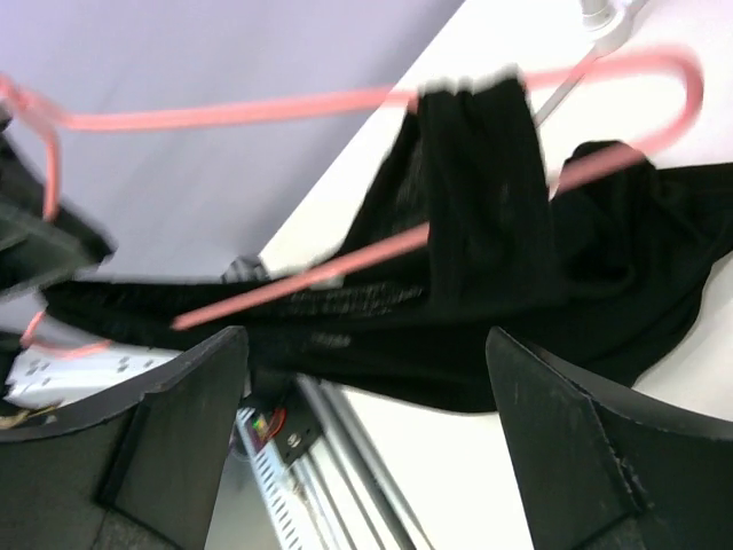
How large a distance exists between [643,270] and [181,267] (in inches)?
27.57

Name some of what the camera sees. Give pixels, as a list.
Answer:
- hanger [286,109]
- strap [481,183]

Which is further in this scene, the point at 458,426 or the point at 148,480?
the point at 458,426

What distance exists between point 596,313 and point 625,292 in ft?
0.09

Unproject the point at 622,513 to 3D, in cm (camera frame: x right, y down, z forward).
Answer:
(4.1, 3.8, 7.2)

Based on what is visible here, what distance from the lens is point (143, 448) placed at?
0.274 feet

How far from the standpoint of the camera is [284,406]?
1.921 feet

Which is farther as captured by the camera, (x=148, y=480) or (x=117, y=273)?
(x=117, y=273)

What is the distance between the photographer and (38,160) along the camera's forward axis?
604 millimetres

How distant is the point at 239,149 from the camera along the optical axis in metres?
0.72

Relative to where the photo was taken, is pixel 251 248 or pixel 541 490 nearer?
pixel 541 490

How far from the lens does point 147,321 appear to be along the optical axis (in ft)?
0.87

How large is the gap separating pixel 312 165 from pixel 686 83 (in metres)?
0.55

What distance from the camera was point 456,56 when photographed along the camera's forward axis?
0.68 meters

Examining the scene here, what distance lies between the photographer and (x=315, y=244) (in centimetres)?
70.3

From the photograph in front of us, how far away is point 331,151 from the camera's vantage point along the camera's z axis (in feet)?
2.63

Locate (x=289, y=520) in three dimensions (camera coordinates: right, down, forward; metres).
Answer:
(-0.095, 0.280, 0.518)

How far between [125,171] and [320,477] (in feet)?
1.69
